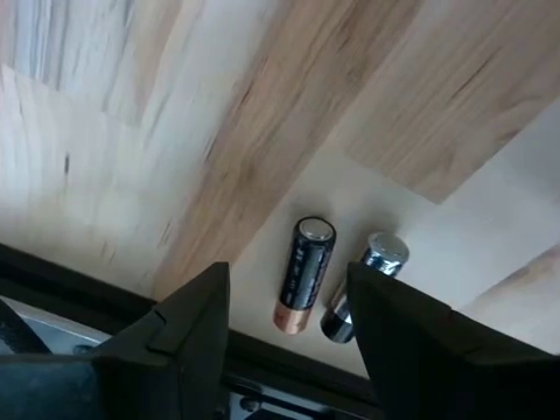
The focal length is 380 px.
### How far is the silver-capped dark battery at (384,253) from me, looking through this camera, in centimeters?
Estimated at 12.2 centimeters.

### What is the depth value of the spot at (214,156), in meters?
About 0.109 meters.

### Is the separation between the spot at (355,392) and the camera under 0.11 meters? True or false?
False.

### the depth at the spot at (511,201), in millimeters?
It's about 116 millimeters away.

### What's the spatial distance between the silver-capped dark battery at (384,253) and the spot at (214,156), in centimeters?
Close to 6.1 centimeters.

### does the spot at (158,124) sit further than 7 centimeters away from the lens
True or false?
True.

